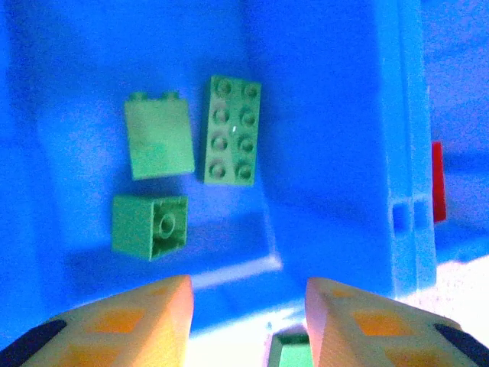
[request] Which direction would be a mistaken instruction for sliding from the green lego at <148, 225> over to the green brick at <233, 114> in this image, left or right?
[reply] Left
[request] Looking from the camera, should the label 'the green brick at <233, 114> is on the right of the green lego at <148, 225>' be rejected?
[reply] No
